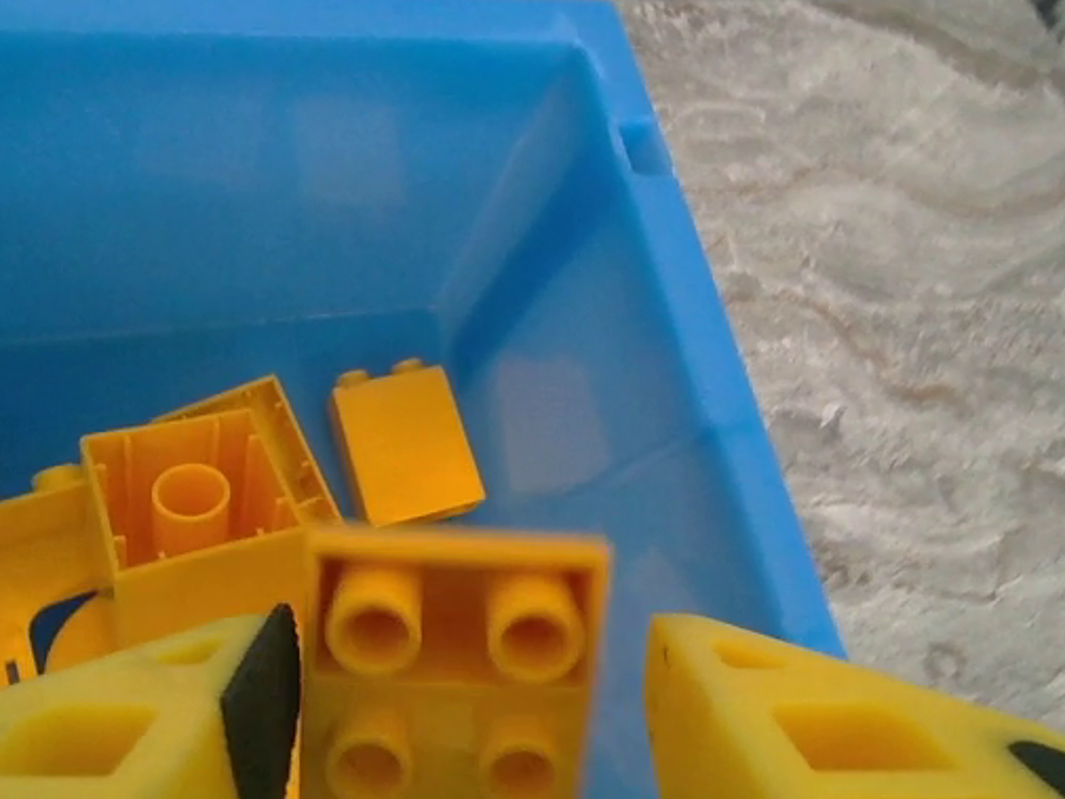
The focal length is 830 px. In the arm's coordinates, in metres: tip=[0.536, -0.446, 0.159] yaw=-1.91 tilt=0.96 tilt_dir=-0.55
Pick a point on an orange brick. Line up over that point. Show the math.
Orange brick: at (448, 633)
Where the gripper would land: (460, 662)
Offset right in the picture ≈ -0.001 m
Offset up in the picture ≈ 0.004 m
Picture right, in the arm's axes = (cos(yaw), sin(yaw)) = (cos(-1.91), sin(-1.91)) = (-0.333, -0.943)
Picture up, in the arm's axes = (-sin(yaw), cos(yaw)) = (0.943, -0.333)
Move = offset right * picture right + offset up * picture up = -0.001 * (-0.333, -0.943) + 0.004 * (0.943, -0.333) = (0.004, 0.000) m
New position = tip + move = (0.536, -0.446) + (0.004, 0.000) = (0.540, -0.446) m
Distance to move = sqrt(0.004^2 + 0.000^2) = 0.004 m
Already lined up (within 0.02 m)? 0.004 < 0.02, so yes
